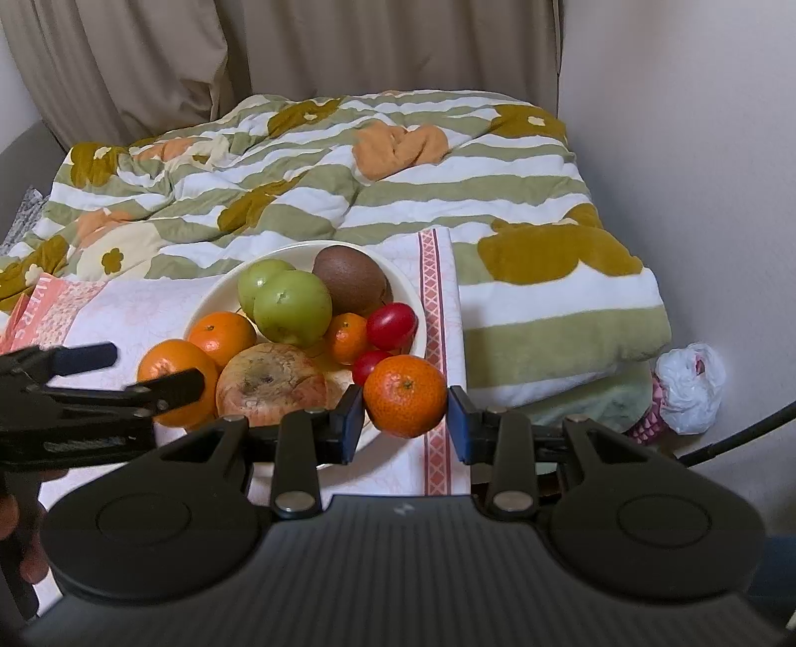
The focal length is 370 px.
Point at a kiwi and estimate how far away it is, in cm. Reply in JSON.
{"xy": [357, 286], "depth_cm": 27.6}
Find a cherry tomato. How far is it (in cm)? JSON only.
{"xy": [393, 324], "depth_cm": 24.4}
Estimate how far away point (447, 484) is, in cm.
20.8
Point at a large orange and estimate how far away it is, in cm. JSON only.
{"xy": [404, 394], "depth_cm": 12.9}
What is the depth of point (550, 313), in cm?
41.4
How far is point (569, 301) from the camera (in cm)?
40.8
